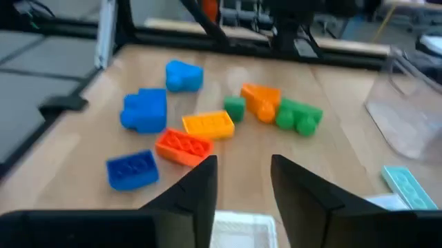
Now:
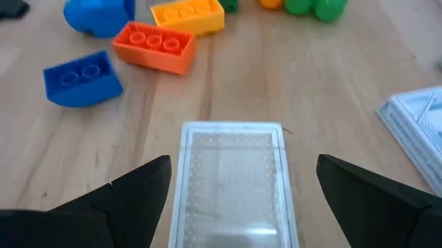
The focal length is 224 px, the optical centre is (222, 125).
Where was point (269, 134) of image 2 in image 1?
[266, 225]
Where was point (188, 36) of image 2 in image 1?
[209, 143]
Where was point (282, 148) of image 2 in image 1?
[275, 237]
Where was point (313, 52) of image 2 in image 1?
[296, 159]
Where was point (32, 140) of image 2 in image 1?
hidden
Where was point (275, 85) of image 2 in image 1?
[268, 183]
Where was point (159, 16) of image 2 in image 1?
[188, 124]
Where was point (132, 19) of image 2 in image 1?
[166, 121]
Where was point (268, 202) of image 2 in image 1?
out of view
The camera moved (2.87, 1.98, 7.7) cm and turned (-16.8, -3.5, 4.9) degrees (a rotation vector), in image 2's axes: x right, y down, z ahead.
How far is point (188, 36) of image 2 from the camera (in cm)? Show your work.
Same point in image 1: (209, 143)
Lens distortion: small
With the camera's turn undone = (209, 143) rotated by (16.8, 3.5, -4.9) degrees = (221, 77)
Disparity in y = 77 − 36 = 41 px
Pixels from centre = 77 − 125 = -48 px
Depth = (focal length × move down − pixels from centre × move ahead) ÷ disparity = (224 × 1.98 − (-48) × 7.7) ÷ 41 = (443.52 − (-369.6)) ÷ 41 = 813.12 ÷ 41 = 19.8 cm
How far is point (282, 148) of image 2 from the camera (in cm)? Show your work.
Same point in image 1: (275, 237)
Lens distortion: small
With the camera's turn undone = (275, 237) rotated by (16.8, 3.5, -4.9) degrees = (290, 160)
Disparity in y = 160 − 148 = 12 px
Pixels from centre = 160 − 125 = 35 px
Depth = (focal length × move down − pixels from centre × move ahead) ÷ disparity = (224 × 1.98 − 35 × 7.7) ÷ 12 = (443.52 − 269.5) ÷ 12 = 174.02 ÷ 12 = 14.5 cm
